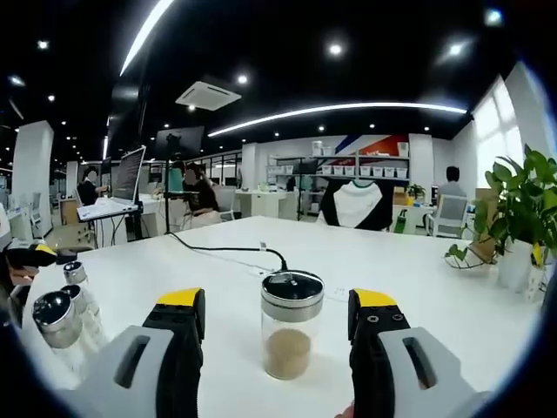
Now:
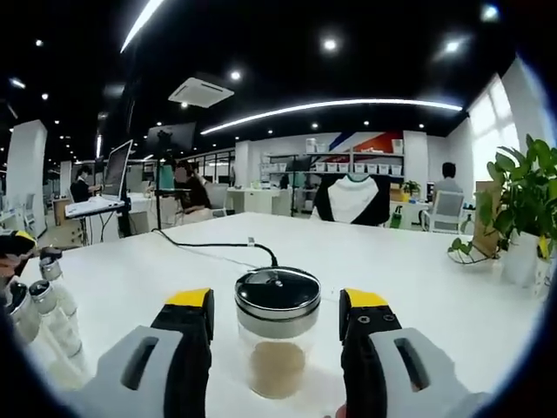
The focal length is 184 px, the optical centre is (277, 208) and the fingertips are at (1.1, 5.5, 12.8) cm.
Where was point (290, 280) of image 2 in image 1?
[301, 280]
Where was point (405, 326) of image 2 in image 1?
[413, 326]
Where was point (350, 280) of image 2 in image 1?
[354, 282]
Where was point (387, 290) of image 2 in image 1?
[391, 290]
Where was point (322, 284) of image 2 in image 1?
[325, 283]
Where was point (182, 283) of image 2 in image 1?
[190, 284]
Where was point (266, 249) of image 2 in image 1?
[277, 254]
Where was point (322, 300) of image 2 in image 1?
[325, 298]
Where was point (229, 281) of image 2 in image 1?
[242, 283]
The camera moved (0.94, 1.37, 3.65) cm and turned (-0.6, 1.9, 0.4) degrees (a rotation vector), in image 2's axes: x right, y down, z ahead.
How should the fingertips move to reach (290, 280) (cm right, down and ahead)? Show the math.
Match in image 1: (301, 280)
Lens distortion: small
With the camera's turn undone = (301, 280) rotated by (0.6, -1.9, -0.4) degrees = (295, 277)
Disparity in x = 295 - 290 = 5 px, too small to triangulate
Depth by eye ~ 11.0 cm
Right of the camera ~ 0.9 cm
Down from the camera ~ 4.6 cm
Offset = (right, down, depth) - fingertips = (0.9, 4.6, 11.0) - (1.1, 5.5, 12.8) = (-0.2, -0.9, -1.8) cm
If I closed now, would that point be between the fingertips? yes
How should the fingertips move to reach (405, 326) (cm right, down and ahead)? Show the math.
Match in image 1: (413, 326)
Lens distortion: too large to triangulate
Depth by eye ~ 16.8 cm
Right of the camera ~ 17.8 cm
Down from the camera ~ 16.4 cm
Offset = (right, down, depth) - fingertips = (17.8, 16.4, 16.8) - (1.1, 5.5, 12.8) = (16.7, 10.9, 4.0) cm
If I closed now, would that point be between the fingertips? no
